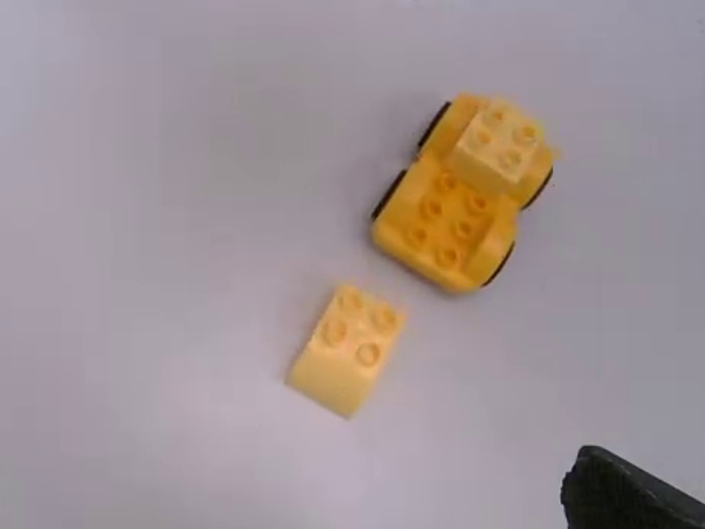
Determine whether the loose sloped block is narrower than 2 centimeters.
No

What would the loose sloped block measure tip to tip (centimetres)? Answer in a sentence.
My estimate is 5.1 centimeters.

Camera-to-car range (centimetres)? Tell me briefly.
Roughly 27.9 centimeters.

